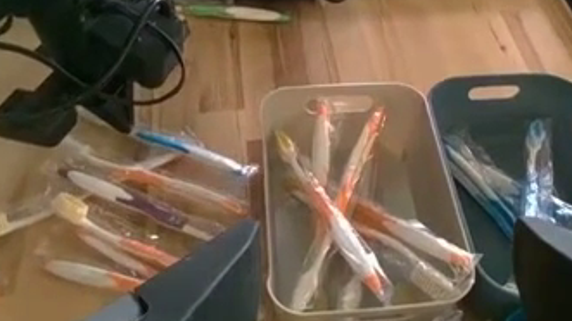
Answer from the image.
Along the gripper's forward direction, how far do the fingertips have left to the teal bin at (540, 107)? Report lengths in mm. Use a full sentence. The approach-axis offset between the TCP and the teal bin at (540, 107) is 387 mm.
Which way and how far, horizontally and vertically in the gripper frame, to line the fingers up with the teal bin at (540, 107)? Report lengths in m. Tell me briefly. You'd move 0.165 m right and 0.092 m down.
